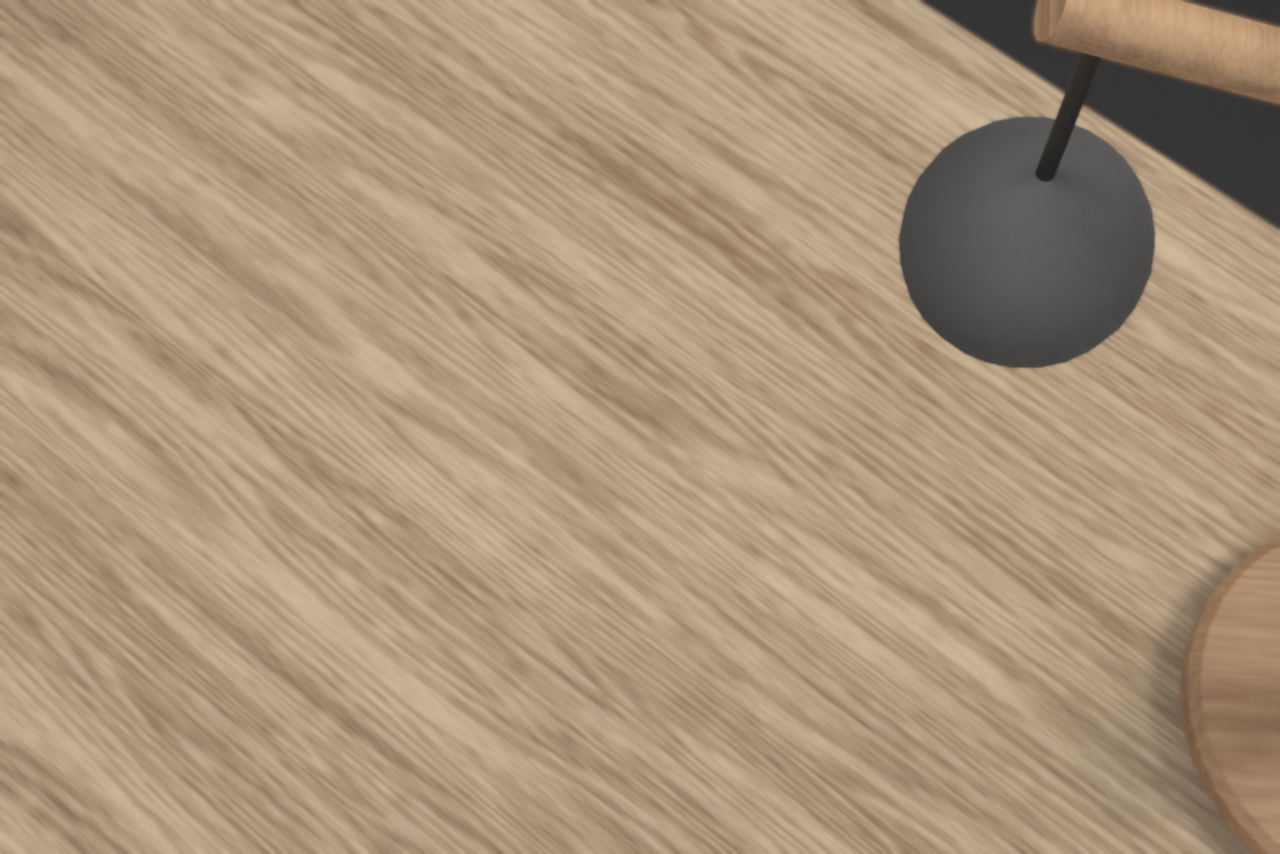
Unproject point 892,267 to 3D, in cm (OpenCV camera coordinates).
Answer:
(8.3, -5.3, 60.2)

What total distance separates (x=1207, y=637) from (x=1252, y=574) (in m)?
0.03

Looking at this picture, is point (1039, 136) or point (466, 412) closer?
point (1039, 136)

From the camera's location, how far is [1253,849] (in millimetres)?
520

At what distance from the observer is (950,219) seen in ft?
0.97

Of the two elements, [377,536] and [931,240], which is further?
[377,536]

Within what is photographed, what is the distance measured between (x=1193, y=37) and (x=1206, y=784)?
12.90 inches

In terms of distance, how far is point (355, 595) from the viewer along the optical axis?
1.822ft

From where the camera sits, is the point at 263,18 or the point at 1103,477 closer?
the point at 1103,477

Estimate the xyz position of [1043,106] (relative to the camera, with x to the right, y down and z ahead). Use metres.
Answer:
(0.139, -0.110, 0.628)

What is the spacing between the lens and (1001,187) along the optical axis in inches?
11.53

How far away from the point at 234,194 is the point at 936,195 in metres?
0.36

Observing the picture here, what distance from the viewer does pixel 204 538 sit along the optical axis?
56.3 cm

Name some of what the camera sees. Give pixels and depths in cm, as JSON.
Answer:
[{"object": "ball", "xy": [1026, 244], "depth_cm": 29.1}]

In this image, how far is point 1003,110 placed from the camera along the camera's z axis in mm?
627

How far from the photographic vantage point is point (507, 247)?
23.81 inches

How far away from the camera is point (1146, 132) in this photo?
4.504 ft

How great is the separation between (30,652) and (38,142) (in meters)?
0.18
